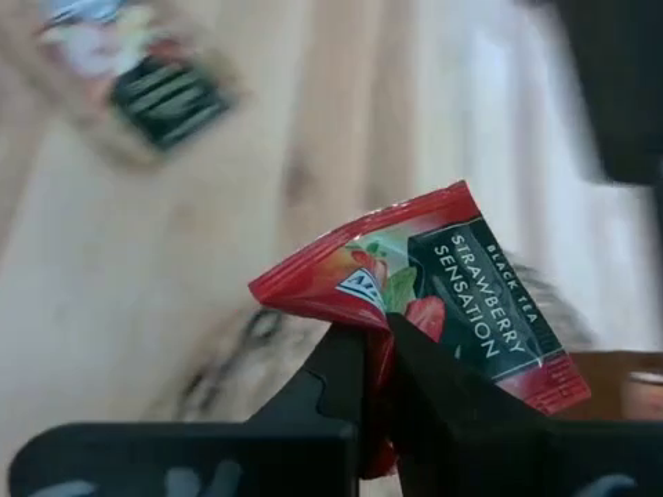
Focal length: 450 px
How far into the scene is the red tea sachet @ (438,298), counting from the camera? Round it.

11 cm

From the camera's point of view, which is nearer: the spot at (620,405) or the spot at (108,235)?

the spot at (108,235)

Estimate the camera's range to the spot at (44,189). Round it.

14 cm

Which one is closer up, the spot at (409,453) or the spot at (119,118)?

the spot at (409,453)

